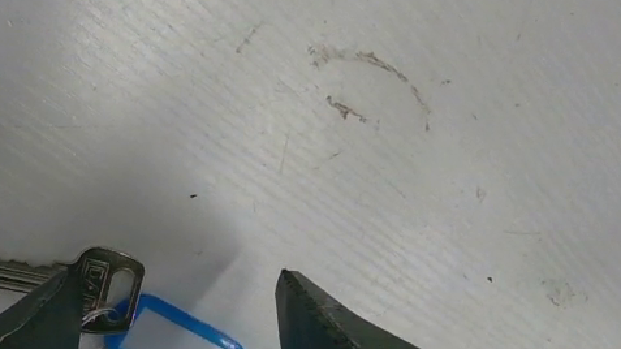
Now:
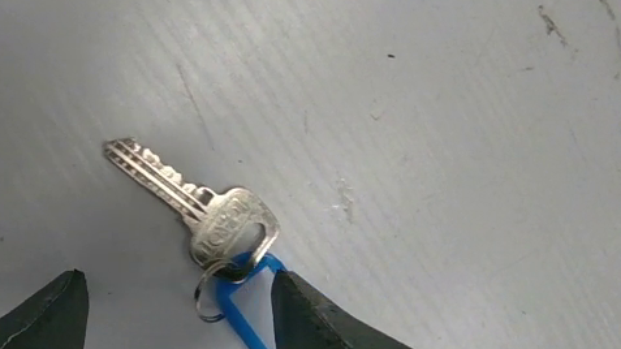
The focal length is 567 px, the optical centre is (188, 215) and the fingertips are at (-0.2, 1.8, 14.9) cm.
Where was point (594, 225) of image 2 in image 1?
[448, 259]
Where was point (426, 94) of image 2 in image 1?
[242, 212]
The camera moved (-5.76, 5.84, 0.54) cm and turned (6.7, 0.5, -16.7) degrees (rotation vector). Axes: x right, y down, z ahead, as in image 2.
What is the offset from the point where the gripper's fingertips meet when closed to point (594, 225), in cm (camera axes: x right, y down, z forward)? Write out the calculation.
In image 1: (448, 259)
Lens distortion: small
Corrected for the turn = (448, 259) rotated by (-6.7, -0.5, 16.7) degrees = (414, 400)
Parallax in x = 414 - 594 = -180 px
Pixels from centre = 414 - 188 = 226 px
Depth = (focal length · move right - pixels from centre · move ahead) / parallax = (567 · (-5.76) - 226 · 0.54) / (-180) = (-3265.92 - 122.04) / (-180) = -3387.96 / (-180) = 18.8 cm
Right of the camera ≈ 13.7 cm
Down from the camera ≈ 0.4 cm
Offset = (right, down, depth) - fingertips = (13.7, 0.4, 18.8) - (-0.2, 1.8, 14.9) = (13.9, -1.4, 3.9) cm
Between the fingers? no
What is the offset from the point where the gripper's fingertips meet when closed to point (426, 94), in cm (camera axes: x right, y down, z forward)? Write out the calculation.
In image 1: (242, 212)
Lens distortion: small
Corrected for the turn = (242, 212) rotated by (-6.7, -0.5, 16.7) degrees = (226, 293)
Parallax in x = 226 - 426 = -200 px
Pixels from centre = 226 - 188 = 38 px
Depth = (focal length · move right - pixels from centre · move ahead) / parallax = (567 · (-5.76) - 38 · 0.54) / (-200) = (-3265.92 - 20.52) / (-200) = -3286.44 / (-200) = 16.4 cm
Right of the camera = (x - centre x) · depth / focal length = (426 - 188) · 16.4 / 567 = 6.9 cm
Down from the camera = (y - centre y) · depth / focal length = (94 - 215) · 16.4 / 567 = -3.5 cm
Offset = (right, down, depth) - fingertips = (6.9, -3.5, 16.4) - (-0.2, 1.8, 14.9) = (7.1, -5.3, 1.5) cm
Between the fingers? no
